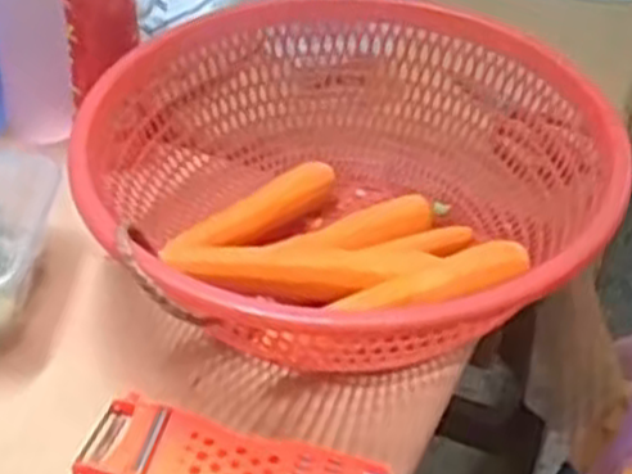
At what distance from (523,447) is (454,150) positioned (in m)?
0.690

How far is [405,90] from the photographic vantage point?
77.8cm

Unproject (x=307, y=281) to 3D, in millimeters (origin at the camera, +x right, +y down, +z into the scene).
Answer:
(-5, 28, 613)

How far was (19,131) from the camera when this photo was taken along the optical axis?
32.56 inches

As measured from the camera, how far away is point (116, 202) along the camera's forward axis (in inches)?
25.23

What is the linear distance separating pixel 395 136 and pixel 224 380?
0.268 metres

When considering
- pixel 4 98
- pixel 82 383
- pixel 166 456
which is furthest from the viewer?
pixel 4 98

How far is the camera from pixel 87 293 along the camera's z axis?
2.177 ft

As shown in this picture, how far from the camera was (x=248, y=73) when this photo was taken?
75.7 centimetres

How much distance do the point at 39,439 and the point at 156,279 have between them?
128mm

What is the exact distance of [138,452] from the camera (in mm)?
549

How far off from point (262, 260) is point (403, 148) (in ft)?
0.707

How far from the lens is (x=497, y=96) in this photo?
74.2cm

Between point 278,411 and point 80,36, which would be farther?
point 80,36

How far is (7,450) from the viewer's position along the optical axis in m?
0.558

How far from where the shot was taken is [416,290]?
2.043 feet

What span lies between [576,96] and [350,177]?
0.185 metres

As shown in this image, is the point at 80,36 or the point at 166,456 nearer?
the point at 166,456

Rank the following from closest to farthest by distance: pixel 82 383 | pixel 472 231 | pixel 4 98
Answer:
pixel 82 383 → pixel 472 231 → pixel 4 98

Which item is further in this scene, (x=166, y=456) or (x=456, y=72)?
(x=456, y=72)

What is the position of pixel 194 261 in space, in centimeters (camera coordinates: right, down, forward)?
(-7.4, 1.5, 59.6)

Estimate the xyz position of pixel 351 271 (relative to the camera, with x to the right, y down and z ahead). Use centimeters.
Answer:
(2.2, 2.2, 62.7)

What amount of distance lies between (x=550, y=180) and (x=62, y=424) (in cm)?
37.5
